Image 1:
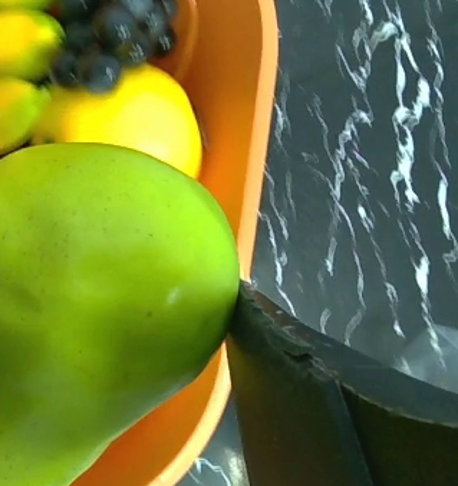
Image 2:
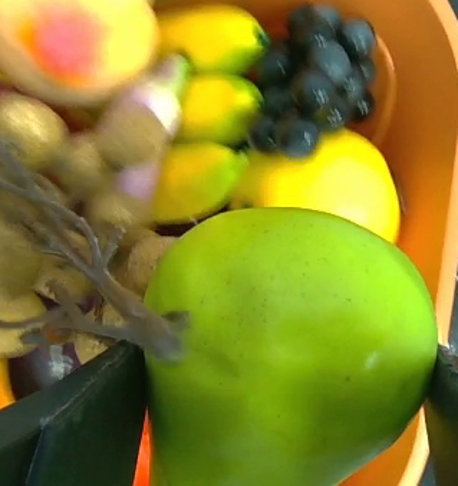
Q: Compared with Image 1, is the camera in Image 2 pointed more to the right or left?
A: Left.
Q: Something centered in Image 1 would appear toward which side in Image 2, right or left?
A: Right.
